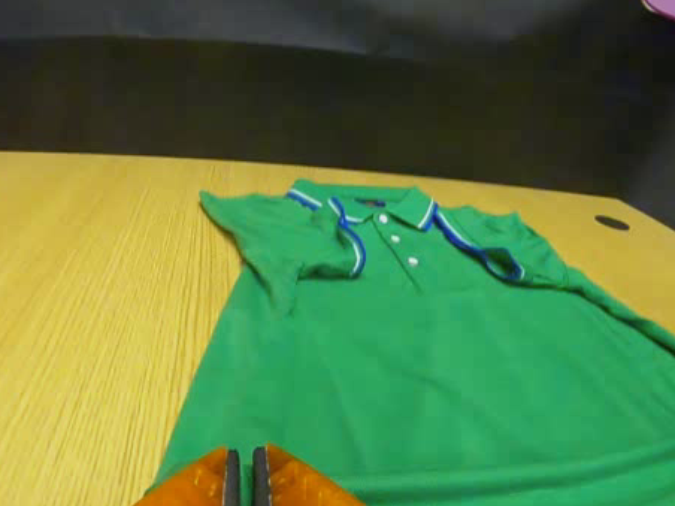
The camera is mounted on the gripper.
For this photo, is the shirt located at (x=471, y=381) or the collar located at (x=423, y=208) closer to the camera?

the shirt

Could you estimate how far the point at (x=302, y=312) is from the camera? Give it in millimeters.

305 mm

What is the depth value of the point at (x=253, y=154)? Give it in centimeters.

64.4 cm

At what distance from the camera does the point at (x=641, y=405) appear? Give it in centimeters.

24.0 cm

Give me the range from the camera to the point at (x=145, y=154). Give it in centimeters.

61.8 cm

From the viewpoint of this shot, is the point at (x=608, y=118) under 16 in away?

no

